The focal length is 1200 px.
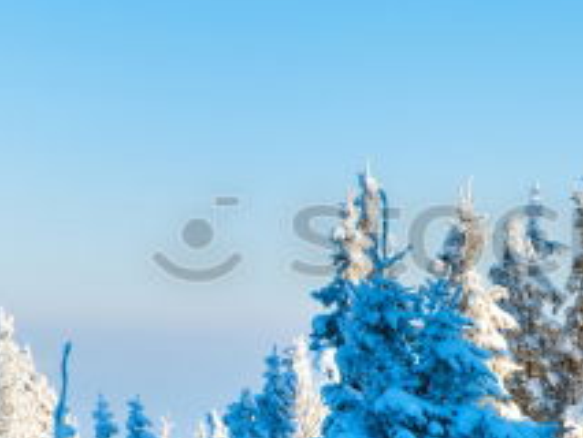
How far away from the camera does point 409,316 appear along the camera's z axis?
18.0 metres

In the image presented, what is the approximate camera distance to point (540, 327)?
3649 centimetres

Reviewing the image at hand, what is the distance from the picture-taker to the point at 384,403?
1742 cm

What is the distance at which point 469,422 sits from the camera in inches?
693

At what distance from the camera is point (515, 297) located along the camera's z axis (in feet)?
121

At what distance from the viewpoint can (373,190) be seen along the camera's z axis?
2026cm

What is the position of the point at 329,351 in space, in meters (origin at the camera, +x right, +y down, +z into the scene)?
(0.68, 2.05, 18.95)

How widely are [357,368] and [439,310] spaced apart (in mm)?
1483

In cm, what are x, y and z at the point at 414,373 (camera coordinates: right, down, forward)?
(187, 230, 1795)

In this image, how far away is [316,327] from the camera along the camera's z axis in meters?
18.9

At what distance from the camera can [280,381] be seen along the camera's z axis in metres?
36.2

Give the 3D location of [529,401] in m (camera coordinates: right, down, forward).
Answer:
(7.24, 5.57, 36.00)

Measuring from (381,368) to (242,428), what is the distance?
15.5 m

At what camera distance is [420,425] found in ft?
58.2
